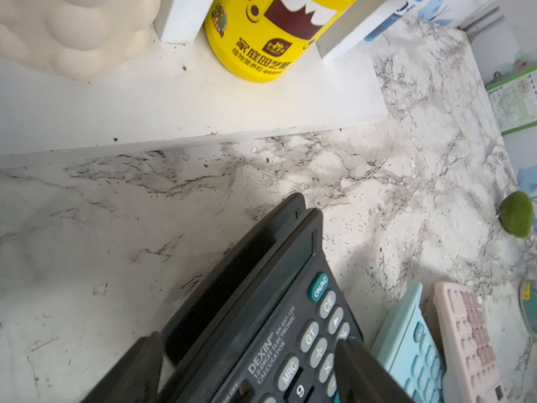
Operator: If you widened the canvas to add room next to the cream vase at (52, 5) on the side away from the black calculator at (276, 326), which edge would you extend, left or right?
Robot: left
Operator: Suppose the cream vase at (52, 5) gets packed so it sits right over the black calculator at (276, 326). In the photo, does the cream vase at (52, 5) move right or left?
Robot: right
